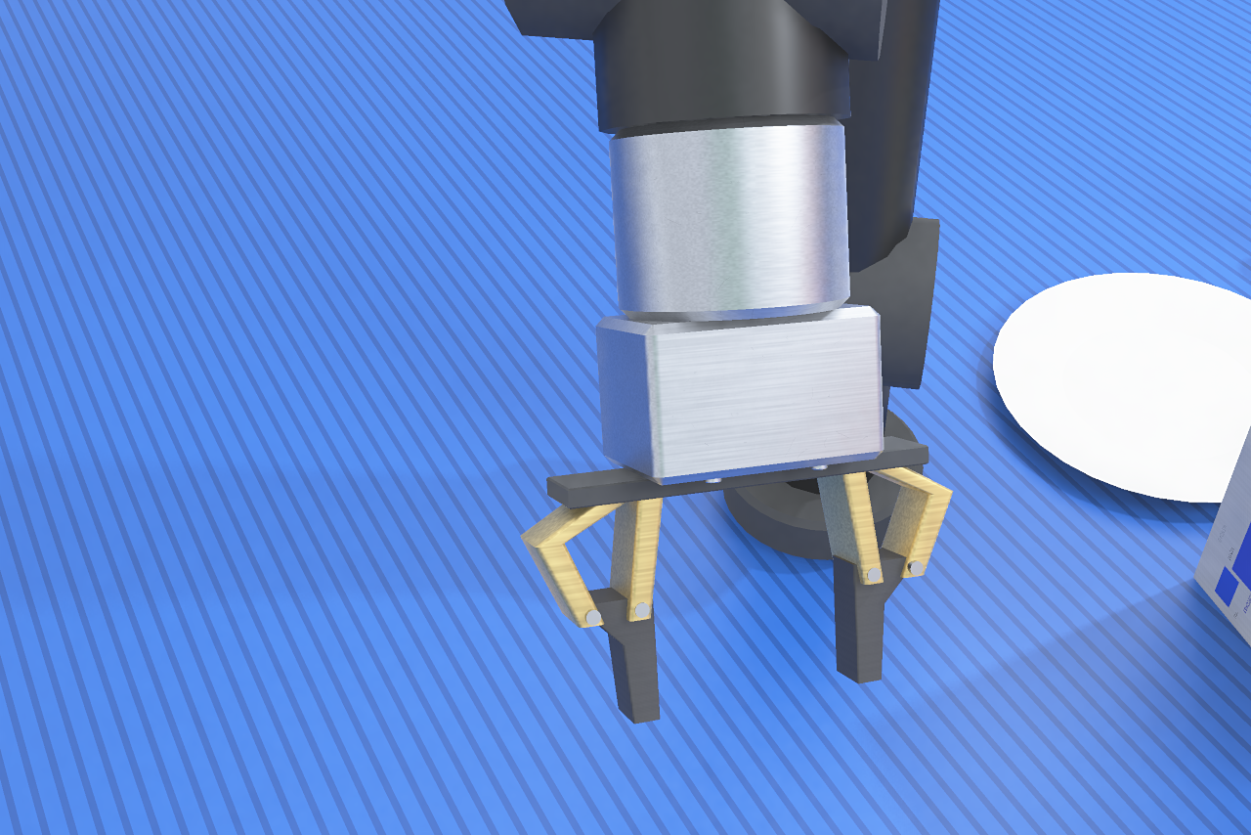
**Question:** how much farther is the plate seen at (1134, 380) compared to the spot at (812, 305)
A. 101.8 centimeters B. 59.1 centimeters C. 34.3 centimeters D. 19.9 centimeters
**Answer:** B.

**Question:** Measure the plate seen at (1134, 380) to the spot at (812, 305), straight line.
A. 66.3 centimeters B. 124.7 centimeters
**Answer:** A.

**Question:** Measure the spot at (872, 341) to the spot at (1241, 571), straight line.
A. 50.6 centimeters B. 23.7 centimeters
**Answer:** A.

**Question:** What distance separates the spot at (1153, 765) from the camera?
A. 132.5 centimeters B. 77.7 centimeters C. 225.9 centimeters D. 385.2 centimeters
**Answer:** B.

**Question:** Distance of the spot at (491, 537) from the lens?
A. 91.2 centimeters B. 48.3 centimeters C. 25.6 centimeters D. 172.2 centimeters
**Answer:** A.

